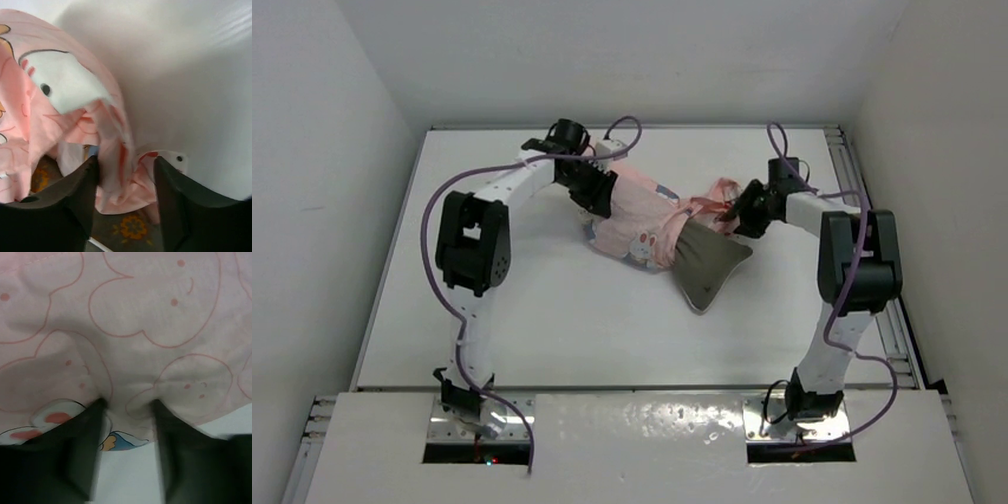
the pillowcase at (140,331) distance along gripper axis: 2.3 centimeters
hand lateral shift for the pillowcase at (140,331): 1.6 centimeters to the right
